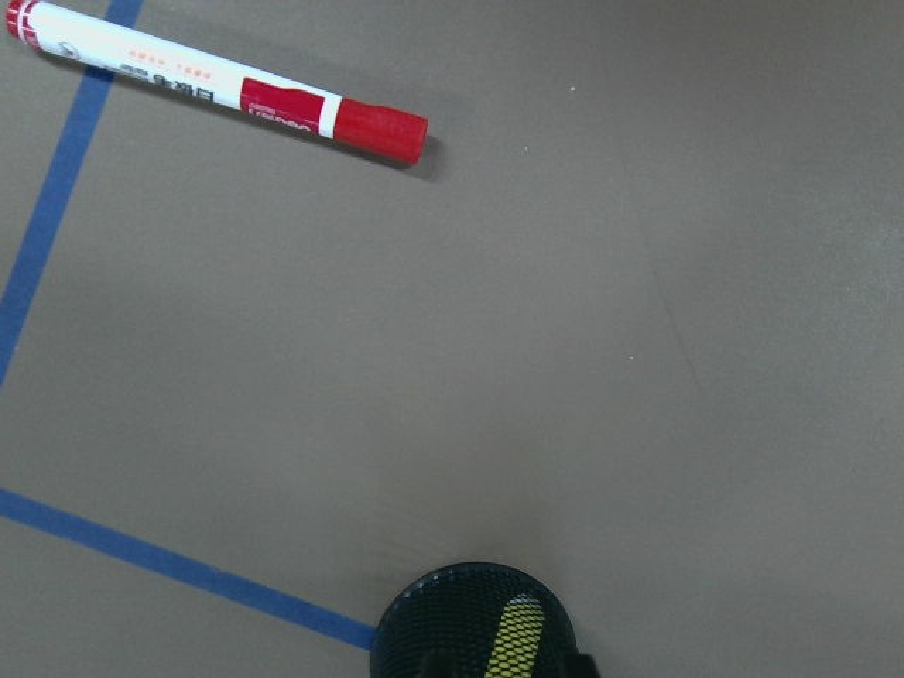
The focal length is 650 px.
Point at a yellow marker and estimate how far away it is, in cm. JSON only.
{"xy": [516, 643], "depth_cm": 22.2}
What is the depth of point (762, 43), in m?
0.24
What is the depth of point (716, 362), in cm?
25.5
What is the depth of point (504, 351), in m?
0.25
